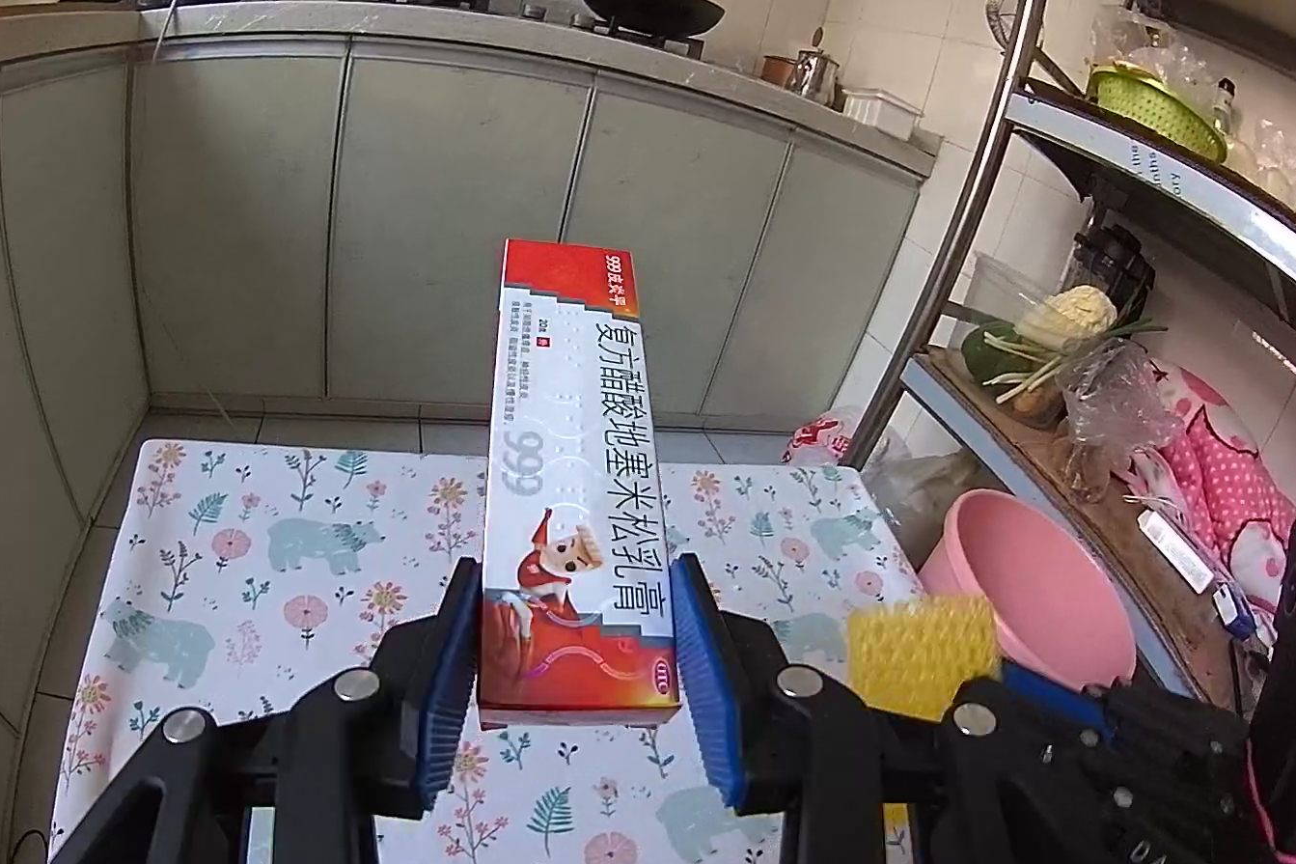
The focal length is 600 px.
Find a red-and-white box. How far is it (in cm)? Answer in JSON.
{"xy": [574, 483], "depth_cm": 13.0}
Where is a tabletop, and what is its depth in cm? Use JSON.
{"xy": [276, 541], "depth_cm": 29.2}
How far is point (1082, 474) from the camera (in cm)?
48.1
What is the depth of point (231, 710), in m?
0.209
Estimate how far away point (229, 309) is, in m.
0.908
